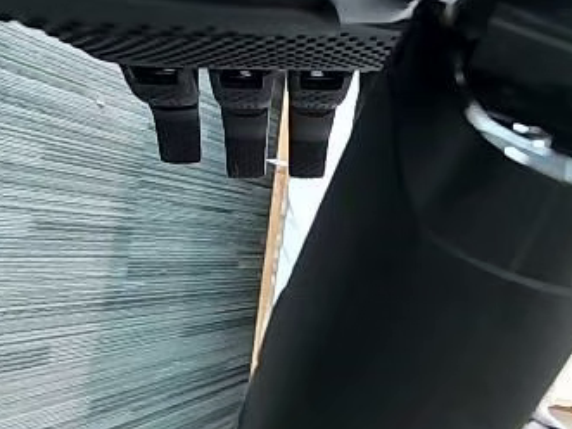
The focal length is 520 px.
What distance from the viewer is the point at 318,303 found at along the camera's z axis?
0.219 ft

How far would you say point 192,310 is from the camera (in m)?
1.238

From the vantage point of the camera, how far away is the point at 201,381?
1.296 m

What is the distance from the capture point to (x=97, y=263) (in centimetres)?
97.9

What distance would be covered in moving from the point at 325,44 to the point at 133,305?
1055 millimetres

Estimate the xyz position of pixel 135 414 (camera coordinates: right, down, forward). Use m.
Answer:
(-0.304, 0.400, 1.105)

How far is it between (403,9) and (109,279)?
1019 mm

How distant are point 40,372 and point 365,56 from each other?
956mm

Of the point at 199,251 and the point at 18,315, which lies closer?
the point at 18,315

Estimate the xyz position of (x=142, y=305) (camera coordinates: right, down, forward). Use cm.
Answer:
(-29.2, 18.2, 109.1)

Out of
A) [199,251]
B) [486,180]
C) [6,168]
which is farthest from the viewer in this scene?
[199,251]

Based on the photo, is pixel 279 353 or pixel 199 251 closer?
pixel 279 353

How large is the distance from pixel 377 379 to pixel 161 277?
3.659ft

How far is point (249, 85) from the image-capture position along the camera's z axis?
140 mm

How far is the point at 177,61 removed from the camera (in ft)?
0.305

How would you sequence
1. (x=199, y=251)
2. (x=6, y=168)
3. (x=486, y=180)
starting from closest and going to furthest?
1. (x=486, y=180)
2. (x=6, y=168)
3. (x=199, y=251)

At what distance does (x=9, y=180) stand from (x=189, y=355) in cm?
61.0

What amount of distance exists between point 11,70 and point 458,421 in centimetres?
87.9

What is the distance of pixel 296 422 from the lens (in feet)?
0.238

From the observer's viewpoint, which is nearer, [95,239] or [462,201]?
[462,201]

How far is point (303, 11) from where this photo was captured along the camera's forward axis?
62 mm

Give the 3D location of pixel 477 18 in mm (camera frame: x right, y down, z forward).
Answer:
(22, -22, 57)

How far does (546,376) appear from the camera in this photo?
0.213 feet
